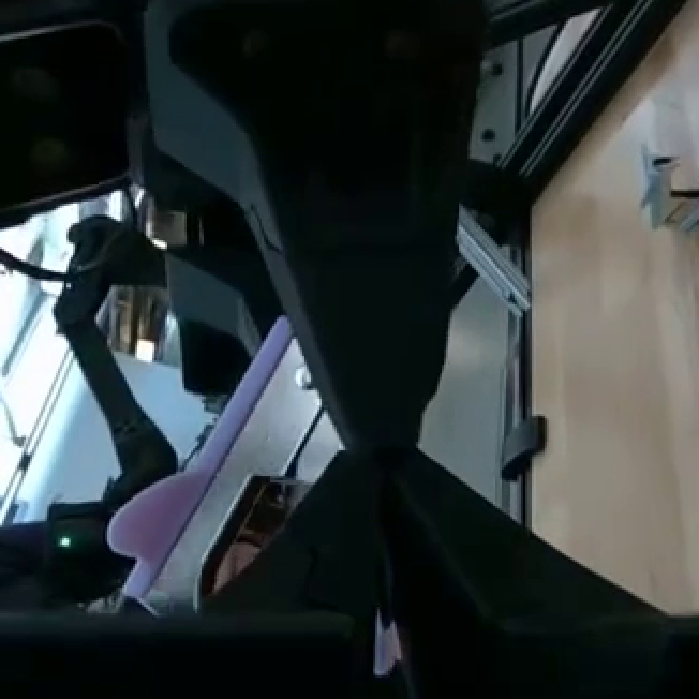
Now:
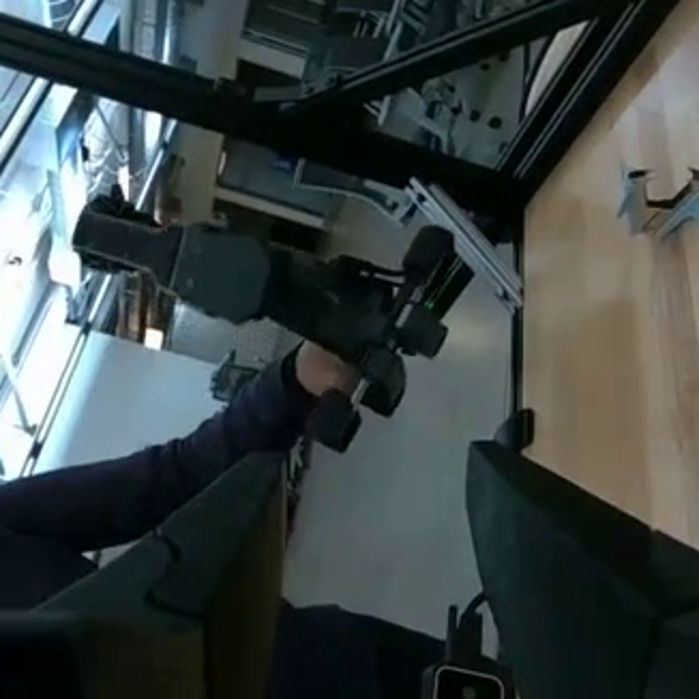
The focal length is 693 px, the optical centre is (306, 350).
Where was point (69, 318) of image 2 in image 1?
[60, 329]
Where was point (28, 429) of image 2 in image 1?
[17, 441]
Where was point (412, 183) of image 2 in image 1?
hidden
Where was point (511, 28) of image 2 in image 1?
[519, 15]
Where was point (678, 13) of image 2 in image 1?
[697, 0]
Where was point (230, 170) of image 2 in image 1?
hidden
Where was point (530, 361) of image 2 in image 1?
[540, 364]
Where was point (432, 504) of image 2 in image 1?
hidden
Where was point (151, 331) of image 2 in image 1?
[142, 342]
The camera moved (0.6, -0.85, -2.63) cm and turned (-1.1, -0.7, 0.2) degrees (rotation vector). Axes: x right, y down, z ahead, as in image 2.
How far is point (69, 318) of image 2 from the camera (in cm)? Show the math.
Match in image 1: (60, 329)
Lens distortion: small
With the camera's turn undone = (60, 329) rotated by (1.1, 0.7, -0.2) degrees = (69, 317)
Parallax in y = 317 - 318 = -1 px, too small to triangulate
Estimated depth ≈ 460.2 cm
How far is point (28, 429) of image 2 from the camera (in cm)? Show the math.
Match in image 1: (17, 441)
Lens distortion: small
With the camera's turn undone = (17, 441) rotated by (1.1, 0.7, -0.2) degrees = (28, 428)
Parallax in y = 428 - 429 = -1 px, too small to triangulate
Estimated depth ≈ 439.9 cm
